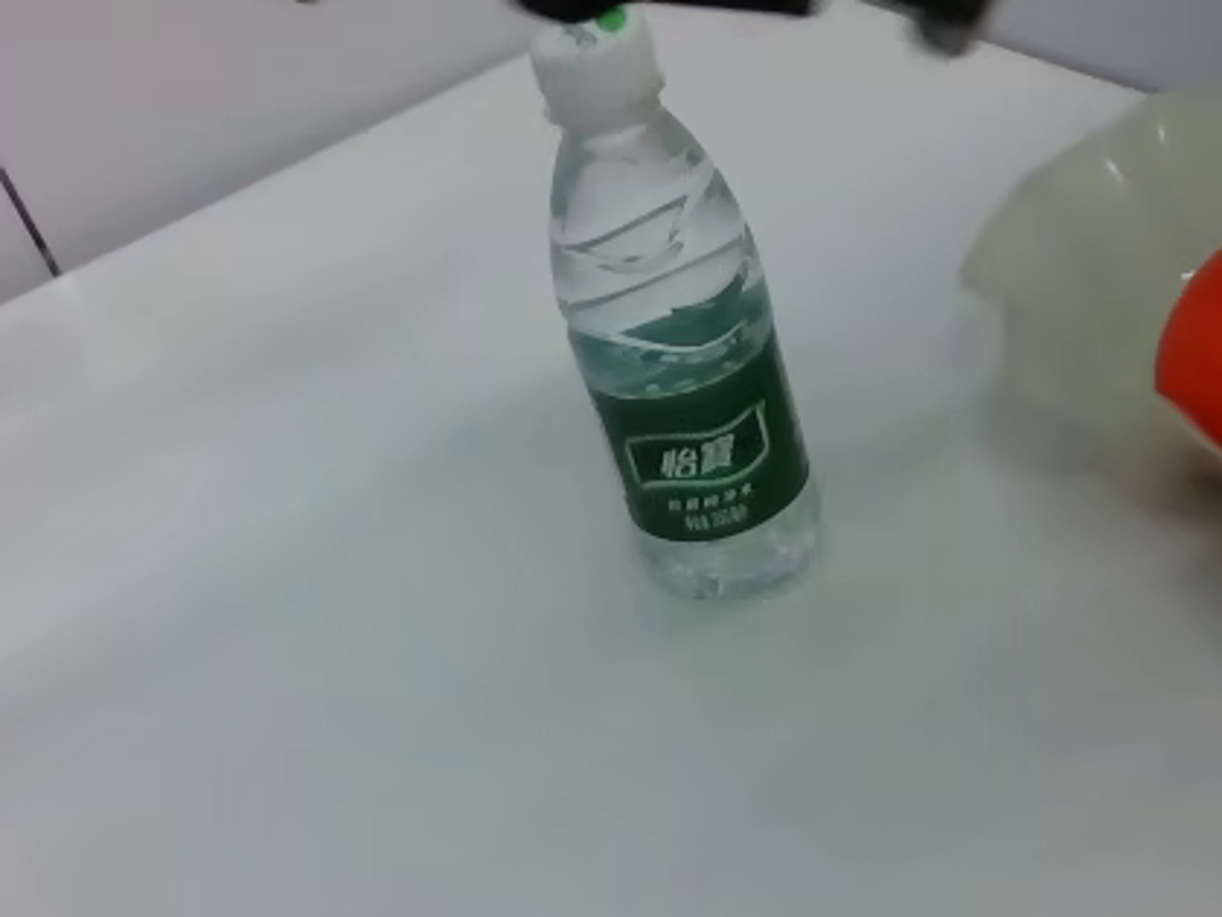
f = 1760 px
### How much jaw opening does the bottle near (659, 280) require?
about 0.057 m

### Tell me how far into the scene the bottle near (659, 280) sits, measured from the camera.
about 0.487 m

